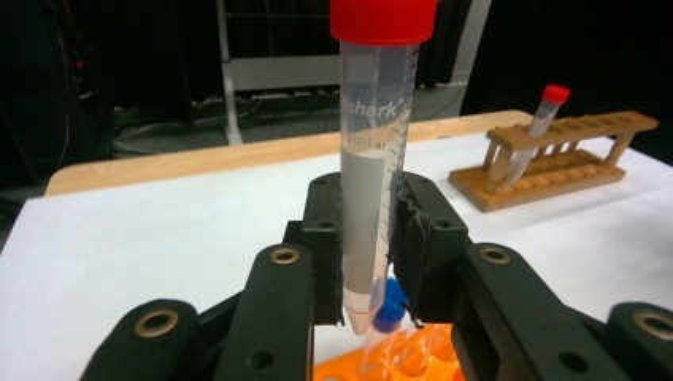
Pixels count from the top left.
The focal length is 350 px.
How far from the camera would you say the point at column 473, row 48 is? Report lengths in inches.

105.8 in.

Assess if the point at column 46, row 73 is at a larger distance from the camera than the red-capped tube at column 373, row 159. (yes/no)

Yes.

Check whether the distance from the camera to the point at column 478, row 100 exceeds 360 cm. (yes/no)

No.

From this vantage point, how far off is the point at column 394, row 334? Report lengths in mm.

146 mm.

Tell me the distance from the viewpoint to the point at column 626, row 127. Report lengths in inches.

15.6 in.

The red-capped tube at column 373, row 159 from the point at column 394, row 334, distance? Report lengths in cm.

10.4 cm.

